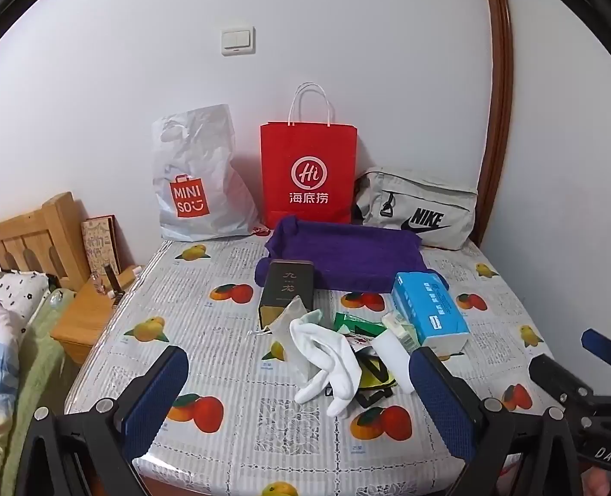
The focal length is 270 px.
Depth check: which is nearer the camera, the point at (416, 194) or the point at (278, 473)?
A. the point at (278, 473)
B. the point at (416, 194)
A
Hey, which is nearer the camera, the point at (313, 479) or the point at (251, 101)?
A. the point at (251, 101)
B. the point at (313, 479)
B
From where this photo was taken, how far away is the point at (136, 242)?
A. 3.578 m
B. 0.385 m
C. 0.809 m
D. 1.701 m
C
